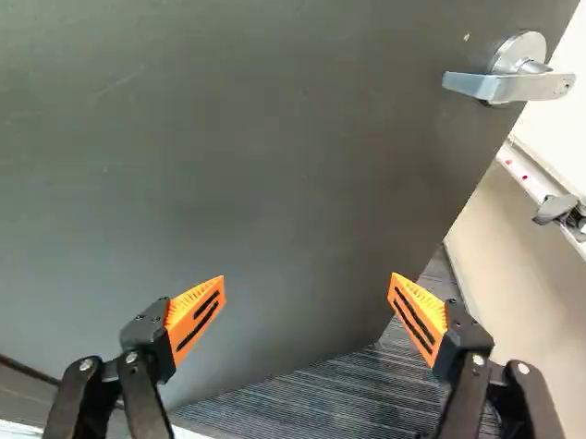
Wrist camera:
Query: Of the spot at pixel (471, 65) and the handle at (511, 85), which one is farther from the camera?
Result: The spot at pixel (471, 65).
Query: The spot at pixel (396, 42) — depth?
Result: 220 mm.
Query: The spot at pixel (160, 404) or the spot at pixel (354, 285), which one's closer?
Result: The spot at pixel (160, 404).
